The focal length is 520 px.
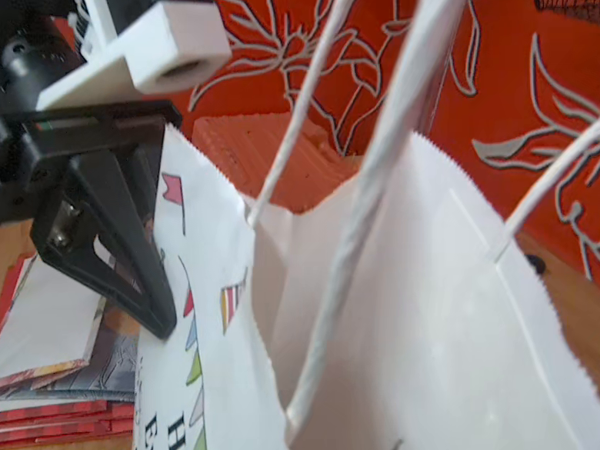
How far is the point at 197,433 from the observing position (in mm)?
170

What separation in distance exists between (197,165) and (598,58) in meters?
0.627

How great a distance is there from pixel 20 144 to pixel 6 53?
0.185ft

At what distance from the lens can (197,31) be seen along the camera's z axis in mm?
207

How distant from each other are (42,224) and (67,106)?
0.180 feet

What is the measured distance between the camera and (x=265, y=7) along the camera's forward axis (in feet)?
2.417

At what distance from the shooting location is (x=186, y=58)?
0.202 metres

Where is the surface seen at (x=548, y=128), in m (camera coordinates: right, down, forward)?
(0.317, -0.122, 0.739)

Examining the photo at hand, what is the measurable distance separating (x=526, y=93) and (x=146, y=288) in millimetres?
687

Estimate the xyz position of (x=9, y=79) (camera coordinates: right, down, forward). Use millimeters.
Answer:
(-147, -69, 237)

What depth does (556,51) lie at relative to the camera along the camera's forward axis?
72.0 cm

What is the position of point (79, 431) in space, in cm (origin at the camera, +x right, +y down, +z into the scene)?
(-16.7, 14.5, 37.2)

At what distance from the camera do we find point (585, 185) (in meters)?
0.703

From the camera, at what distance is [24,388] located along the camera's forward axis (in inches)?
14.67

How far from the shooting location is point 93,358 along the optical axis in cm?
39.4

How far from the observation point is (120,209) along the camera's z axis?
226 millimetres
